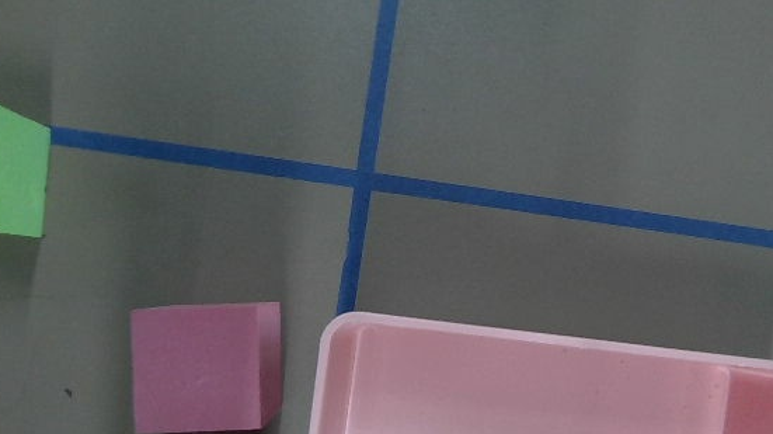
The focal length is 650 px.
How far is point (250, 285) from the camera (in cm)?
37.3
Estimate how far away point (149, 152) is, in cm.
36.5
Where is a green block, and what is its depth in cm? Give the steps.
Pixel: (14, 143)
Edges: (14, 114), (14, 233)
Span in pixels = 233 - 114 = 119 px
True span ≈ 6.0 cm
Distance = focal length * true span / span in pixels = 650 * 6.0 / 119 = 32.8 cm
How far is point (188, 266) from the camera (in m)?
0.370
